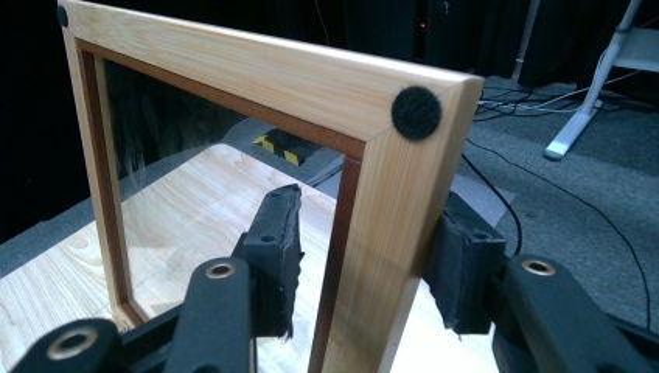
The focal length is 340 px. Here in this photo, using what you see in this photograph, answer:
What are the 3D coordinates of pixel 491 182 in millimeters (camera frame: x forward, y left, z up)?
(1324, -640, 15)

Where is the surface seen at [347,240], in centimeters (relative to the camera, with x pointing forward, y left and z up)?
(8.1, -0.4, -1.3)

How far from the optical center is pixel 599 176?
1277 millimetres

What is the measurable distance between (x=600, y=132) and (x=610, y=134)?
1.31 inches

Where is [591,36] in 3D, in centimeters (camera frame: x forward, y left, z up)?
(153.9, -120.4, 68.8)

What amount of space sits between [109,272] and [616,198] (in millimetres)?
1514

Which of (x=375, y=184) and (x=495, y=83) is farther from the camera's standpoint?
(x=495, y=83)

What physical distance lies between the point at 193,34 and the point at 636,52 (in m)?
1.809

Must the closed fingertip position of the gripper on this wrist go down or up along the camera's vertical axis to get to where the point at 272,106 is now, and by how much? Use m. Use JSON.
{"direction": "up", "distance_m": 0.026}

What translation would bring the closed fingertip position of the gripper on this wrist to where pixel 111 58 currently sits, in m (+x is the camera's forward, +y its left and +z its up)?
(0.040, 0.108, 0.065)

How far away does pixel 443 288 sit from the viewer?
0.253 ft

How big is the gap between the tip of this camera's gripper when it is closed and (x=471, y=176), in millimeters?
1370

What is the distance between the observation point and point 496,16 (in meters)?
1.677

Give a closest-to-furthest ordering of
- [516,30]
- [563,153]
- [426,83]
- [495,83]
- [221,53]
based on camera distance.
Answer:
[426,83], [221,53], [563,153], [516,30], [495,83]

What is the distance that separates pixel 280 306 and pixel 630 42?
181.2 centimetres

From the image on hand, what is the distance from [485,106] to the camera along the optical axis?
5.585ft

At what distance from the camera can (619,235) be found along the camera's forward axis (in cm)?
108.6

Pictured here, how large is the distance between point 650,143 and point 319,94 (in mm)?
1852

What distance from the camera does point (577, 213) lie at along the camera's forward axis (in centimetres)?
116.6

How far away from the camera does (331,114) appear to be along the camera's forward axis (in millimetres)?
74

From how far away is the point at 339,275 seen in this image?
3.33 inches

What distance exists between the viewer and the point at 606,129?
1468mm

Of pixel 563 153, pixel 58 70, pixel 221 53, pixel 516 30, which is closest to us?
pixel 221 53

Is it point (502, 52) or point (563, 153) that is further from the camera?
point (502, 52)

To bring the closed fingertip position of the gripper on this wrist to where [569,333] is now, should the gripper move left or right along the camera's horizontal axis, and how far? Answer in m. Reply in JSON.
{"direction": "right", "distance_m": 0.028}

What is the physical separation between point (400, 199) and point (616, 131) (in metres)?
1.862

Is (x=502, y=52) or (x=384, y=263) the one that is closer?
(x=384, y=263)
